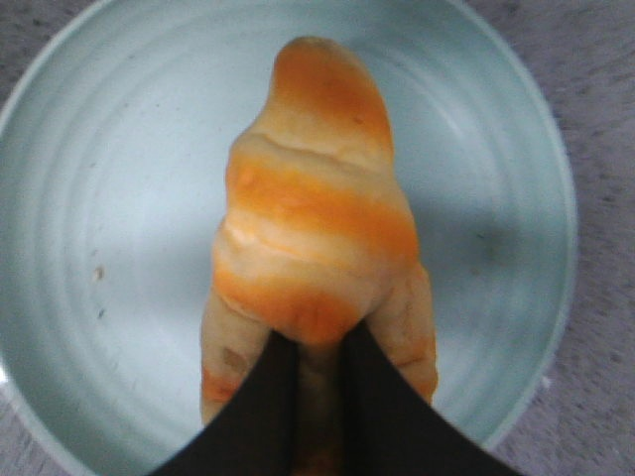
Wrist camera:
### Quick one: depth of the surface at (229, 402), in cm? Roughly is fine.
8 centimeters

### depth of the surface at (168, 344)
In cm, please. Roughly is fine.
19 centimeters

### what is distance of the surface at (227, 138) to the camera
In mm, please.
189 millimeters

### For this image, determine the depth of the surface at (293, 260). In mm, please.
101 millimeters

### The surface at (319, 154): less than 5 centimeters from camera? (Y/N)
N

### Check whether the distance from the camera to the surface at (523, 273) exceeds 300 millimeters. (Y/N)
N

